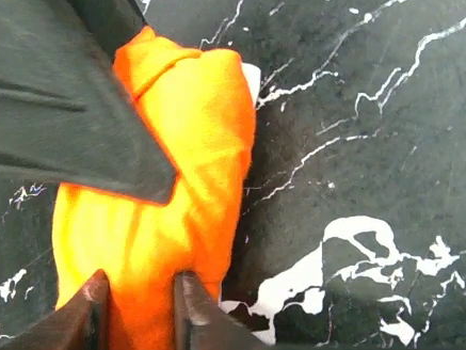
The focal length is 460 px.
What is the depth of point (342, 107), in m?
0.143
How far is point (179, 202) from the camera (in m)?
0.134
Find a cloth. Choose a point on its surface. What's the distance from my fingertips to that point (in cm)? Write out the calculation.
Where the fingertips would meet: at (143, 280), depth ≈ 14.9 cm
Cloth: at (138, 239), depth ≈ 13.5 cm
Forward = object depth - fingertip depth = 13.5 - 14.9 = -1.4 cm
Right of the fingertips ≈ -0.1 cm
Down from the fingertips ≈ -1.4 cm
Total distance = sqrt(forward^2 + right^2 + down^2) = sqrt((-1.4)^2 + (-0.1)^2 + (-1.4)^2) = 2.0 cm
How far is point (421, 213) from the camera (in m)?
0.125
